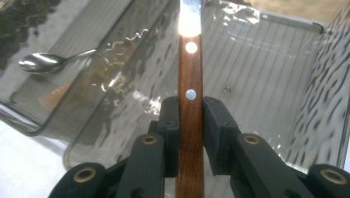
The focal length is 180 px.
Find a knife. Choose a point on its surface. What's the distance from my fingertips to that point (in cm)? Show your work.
Where the fingertips would meet: pixel (189, 109), depth ≈ 11.2 cm
Knife: pixel (190, 77), depth ≈ 8.8 cm
Ahead = object depth - fingertip depth = 8.8 - 11.2 = -2.4 cm
Right of the fingertips ≈ -0.1 cm
Down from the fingertips ≈ -1.7 cm
Total distance = √(ahead² + right² + down²) = √((-2.4)² + (-0.1)² + (-1.7)²) = 2.9 cm
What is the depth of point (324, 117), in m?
0.13
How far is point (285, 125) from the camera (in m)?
0.18
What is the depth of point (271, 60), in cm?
21.0
